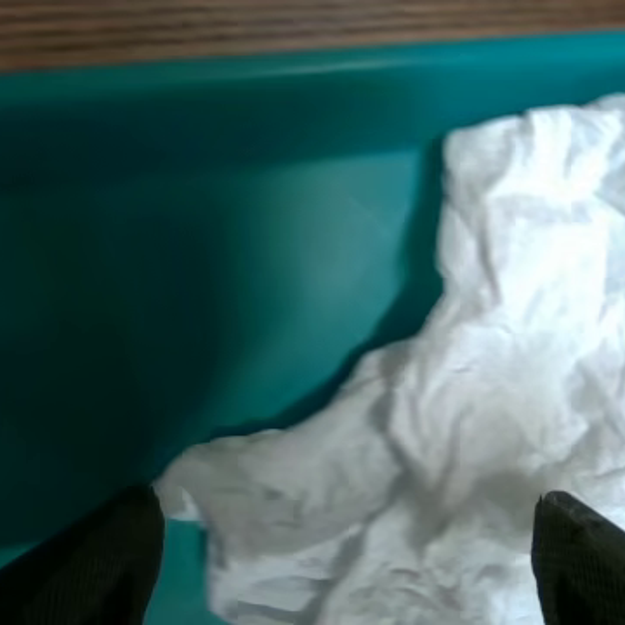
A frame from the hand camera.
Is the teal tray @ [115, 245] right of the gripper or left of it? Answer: Left.
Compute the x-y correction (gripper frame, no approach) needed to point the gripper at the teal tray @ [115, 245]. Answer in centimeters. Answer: 4.0 cm to the left; 4.0 cm up.
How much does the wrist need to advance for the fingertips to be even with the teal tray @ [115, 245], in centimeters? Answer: 2.2 cm.
